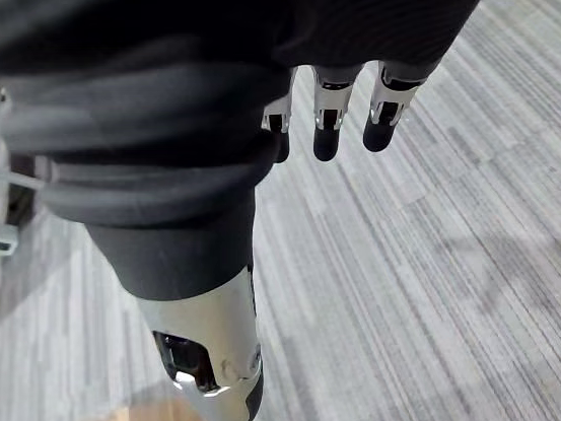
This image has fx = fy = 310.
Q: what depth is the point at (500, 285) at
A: 49.7 cm
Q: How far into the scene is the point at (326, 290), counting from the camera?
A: 65.0 cm
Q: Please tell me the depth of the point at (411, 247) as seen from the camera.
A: 59.0 cm
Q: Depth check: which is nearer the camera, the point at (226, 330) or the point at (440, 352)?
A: The point at (226, 330)
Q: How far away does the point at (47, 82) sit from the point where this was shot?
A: 4.4 cm
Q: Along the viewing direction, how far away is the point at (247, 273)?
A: 7.1 cm
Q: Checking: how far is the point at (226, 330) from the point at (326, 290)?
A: 60.9 cm
